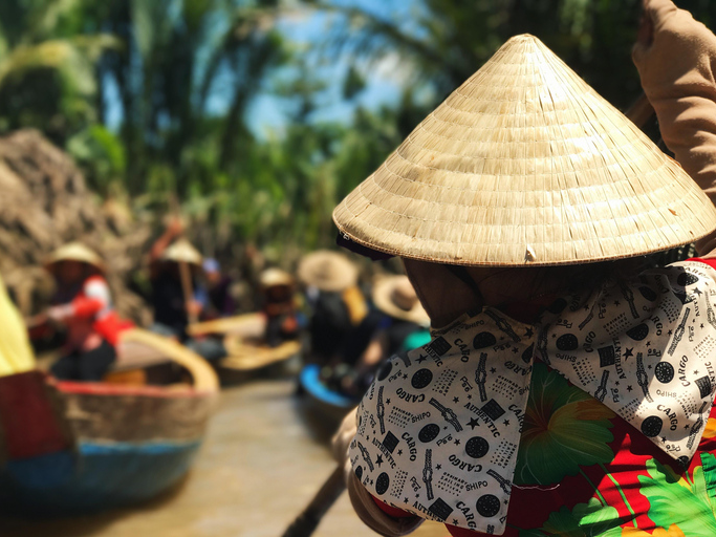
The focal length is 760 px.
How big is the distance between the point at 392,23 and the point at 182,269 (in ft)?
11.6

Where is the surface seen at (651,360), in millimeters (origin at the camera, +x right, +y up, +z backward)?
(404, -126, -1050)

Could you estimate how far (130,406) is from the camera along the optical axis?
462cm

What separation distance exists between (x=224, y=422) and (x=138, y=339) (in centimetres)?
206

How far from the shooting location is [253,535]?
5.13 m

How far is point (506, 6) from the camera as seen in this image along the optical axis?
26.8 feet

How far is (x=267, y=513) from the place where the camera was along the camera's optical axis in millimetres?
5479

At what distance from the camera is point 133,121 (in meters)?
13.9

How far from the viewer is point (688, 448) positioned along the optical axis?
106 centimetres

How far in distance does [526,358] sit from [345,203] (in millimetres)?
379

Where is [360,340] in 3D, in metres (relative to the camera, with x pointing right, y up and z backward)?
(0.02, -0.64, -6.74)

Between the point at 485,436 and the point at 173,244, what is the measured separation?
797 cm

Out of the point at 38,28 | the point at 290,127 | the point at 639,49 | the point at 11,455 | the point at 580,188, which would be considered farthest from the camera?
the point at 290,127

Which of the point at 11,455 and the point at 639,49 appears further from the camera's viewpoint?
the point at 11,455

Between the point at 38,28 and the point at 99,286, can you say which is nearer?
the point at 99,286

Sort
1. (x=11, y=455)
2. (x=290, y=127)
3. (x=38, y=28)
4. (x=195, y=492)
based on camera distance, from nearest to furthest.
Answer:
(x=11, y=455) → (x=195, y=492) → (x=38, y=28) → (x=290, y=127)

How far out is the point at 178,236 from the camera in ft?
30.5

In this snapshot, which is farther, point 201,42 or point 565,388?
point 201,42

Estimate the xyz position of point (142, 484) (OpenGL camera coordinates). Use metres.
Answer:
(-1.47, -1.47, -5.17)

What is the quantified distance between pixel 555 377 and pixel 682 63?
687 mm

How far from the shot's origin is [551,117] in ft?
3.52

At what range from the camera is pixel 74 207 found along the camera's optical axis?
942cm

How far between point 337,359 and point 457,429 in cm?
636
